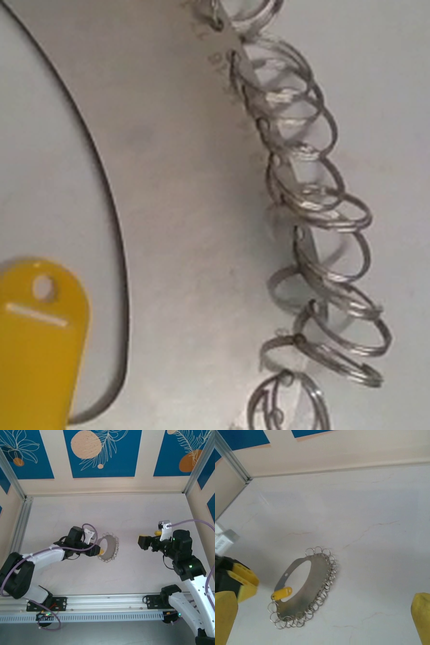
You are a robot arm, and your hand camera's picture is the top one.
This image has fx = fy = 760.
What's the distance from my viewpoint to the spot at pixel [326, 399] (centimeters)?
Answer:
19.4 cm
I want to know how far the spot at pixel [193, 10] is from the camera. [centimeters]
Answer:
19.7 cm
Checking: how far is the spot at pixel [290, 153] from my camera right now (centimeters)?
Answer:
20.3 cm
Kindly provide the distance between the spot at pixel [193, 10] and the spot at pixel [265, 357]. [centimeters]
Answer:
9.1 cm
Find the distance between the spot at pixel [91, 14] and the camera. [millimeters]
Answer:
182 mm
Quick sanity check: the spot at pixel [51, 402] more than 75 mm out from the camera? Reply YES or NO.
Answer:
YES
